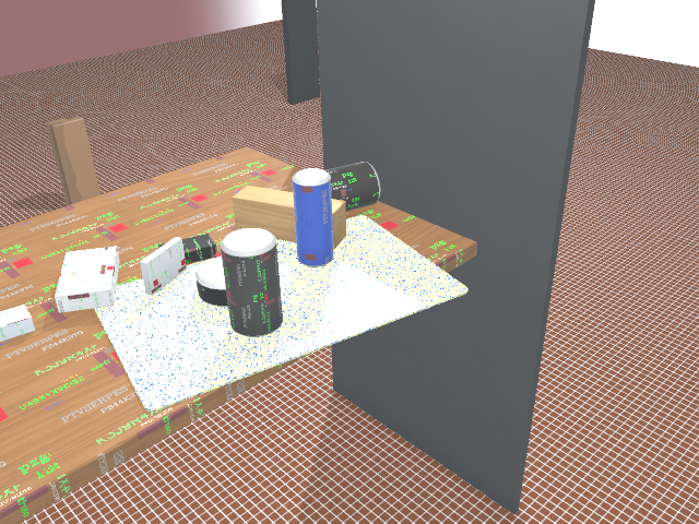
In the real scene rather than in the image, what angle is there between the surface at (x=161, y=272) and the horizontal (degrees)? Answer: 90
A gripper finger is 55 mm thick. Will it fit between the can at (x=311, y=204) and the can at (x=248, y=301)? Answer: Yes.
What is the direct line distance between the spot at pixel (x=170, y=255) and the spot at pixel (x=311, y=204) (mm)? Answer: 208
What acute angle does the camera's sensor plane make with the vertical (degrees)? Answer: 31
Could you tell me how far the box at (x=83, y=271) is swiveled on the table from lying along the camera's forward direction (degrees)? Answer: 12
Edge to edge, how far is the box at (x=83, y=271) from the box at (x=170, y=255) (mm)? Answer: 41
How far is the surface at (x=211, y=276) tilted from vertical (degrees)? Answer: 89
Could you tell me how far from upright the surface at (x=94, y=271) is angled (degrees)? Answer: 90
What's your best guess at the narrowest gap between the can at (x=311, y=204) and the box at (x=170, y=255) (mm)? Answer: 160
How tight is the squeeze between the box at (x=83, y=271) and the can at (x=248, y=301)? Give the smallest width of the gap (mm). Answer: 168
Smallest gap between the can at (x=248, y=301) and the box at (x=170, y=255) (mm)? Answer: 132
